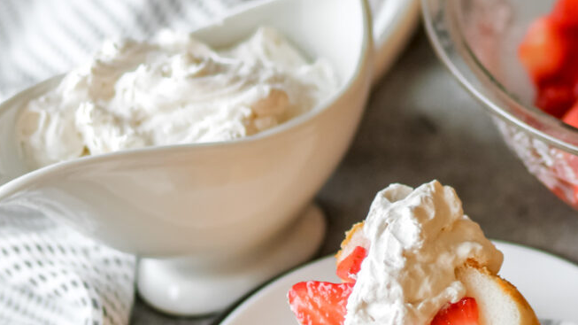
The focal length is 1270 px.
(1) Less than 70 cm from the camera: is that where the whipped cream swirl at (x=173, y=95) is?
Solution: yes
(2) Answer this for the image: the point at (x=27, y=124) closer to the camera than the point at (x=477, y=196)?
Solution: yes
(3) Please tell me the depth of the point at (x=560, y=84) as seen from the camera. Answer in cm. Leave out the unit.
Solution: 53.2
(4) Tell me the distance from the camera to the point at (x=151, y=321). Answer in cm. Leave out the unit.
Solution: 50.4
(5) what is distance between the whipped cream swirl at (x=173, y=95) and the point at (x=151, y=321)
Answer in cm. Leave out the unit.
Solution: 9.7
